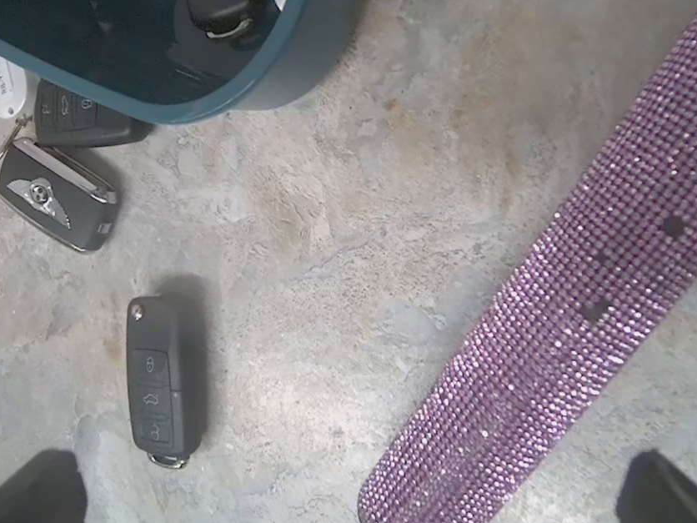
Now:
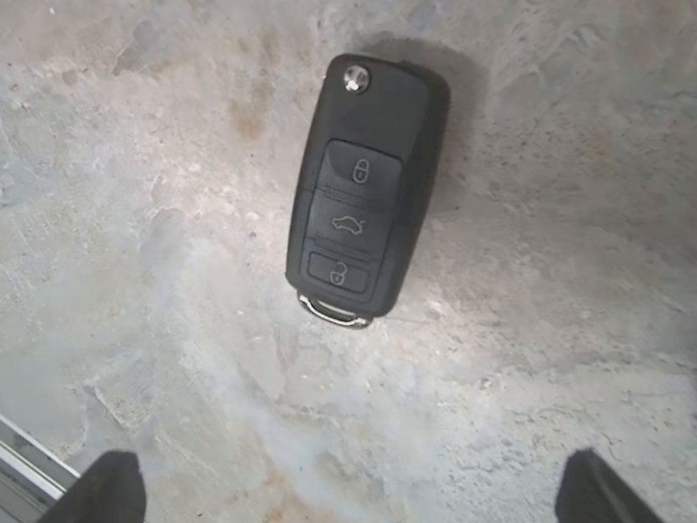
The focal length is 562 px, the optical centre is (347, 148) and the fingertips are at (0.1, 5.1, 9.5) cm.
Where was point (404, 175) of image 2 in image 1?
[170, 360]
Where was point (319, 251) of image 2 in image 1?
[141, 420]
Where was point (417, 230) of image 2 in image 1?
[204, 392]
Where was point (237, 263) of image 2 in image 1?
[124, 442]
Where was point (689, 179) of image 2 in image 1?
[335, 317]
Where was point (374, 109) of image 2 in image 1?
[147, 327]
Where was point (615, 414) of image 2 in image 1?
[350, 492]
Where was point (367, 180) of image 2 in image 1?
[154, 369]
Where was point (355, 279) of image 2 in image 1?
[163, 433]
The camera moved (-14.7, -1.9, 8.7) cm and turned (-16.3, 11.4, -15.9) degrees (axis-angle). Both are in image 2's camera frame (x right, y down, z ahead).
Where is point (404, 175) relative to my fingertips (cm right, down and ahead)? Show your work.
Same point in image 1: (170, 360)
Lens distortion: small
Without the rotation = (170, 360) rotated by (16.3, -11.4, 15.9) degrees = (18, 130)
Disparity in x = 18 - 404 = -386 px
Pixels from centre = 18 - 347 = -329 px
Depth = (focal length * move right - pixels from centre * move ahead) / disparity = (562 * (-14.7) - (-329) * 8.7) / (-386) = (-8261.4 - (-2862.3)) / (-386) = -5399.1 / (-386) = 14.0 cm
Right of the camera = (x - centre x) * depth / focal length = (404 - 347) * 14.0 / 562 = 1.4 cm
Down from the camera = (y - centre y) * depth / focal length = (175 - 148) * 14.0 / 562 = 0.7 cm
From the fingertips = (right, down, depth) - fingertips = (1.4, 0.7, 14.0) - (0.1, 5.1, 9.5) = (1.3, -4.4, 4.5) cm
Between the fingers? no
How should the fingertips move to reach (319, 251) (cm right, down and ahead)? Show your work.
Same point in image 1: (141, 420)
Lens distortion: small
Without the rotation = (141, 420) rotated by (16.3, -11.4, 15.9) degrees = (-23, 180)
Disparity in x = -23 - 319 = -342 px
Pixels from centre = -23 - 347 = -370 px
Depth = (focal length * move right - pixels from centre * move ahead) / disparity = (562 * (-14.7) - (-370) * 8.7) / (-342) = (-8261.4 - (-3219)) / (-342) = -5042.4 / (-342) = 14.7 cm
Right of the camera: about -0.7 cm
Down from the camera: about 2.5 cm
From the fingertips = (right, down, depth) - fingertips = (-0.7, 2.5, 14.7) - (0.1, 5.1, 9.5) = (-0.8, -2.6, 5.2) cm
Between the fingers? no
